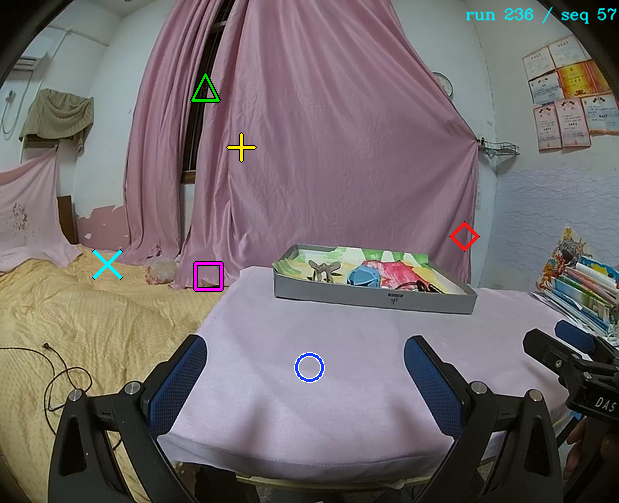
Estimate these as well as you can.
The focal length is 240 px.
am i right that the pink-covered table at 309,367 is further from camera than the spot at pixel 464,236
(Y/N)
N

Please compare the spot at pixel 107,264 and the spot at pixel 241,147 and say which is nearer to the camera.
The spot at pixel 241,147 is in front.

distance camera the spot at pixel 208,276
Close to 36.7 inches.

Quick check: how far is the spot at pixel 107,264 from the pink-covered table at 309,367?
About 67.0 inches, straight-line.

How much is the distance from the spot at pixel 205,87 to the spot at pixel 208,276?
About 47.1 inches apart.

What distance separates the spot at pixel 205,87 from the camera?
Around 41.9 inches.

